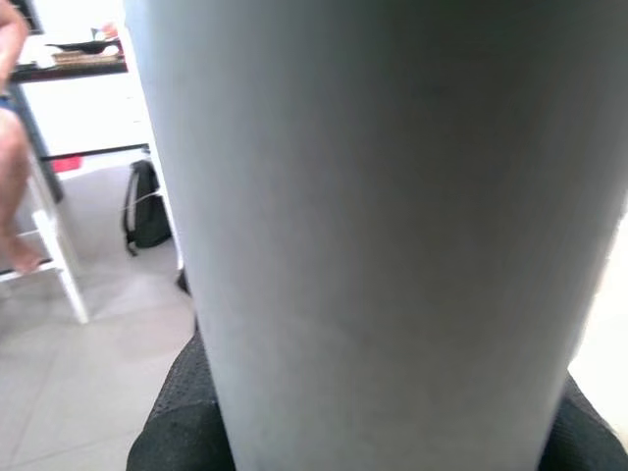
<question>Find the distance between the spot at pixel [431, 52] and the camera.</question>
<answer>3.9 cm</answer>
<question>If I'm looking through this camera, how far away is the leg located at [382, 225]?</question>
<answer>4.6 cm</answer>
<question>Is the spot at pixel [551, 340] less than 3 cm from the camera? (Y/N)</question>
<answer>N</answer>
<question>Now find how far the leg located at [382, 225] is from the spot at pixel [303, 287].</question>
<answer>1.3 cm</answer>
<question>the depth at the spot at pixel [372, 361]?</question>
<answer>5.4 cm</answer>
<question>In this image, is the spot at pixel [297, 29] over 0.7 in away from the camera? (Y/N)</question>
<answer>Y</answer>
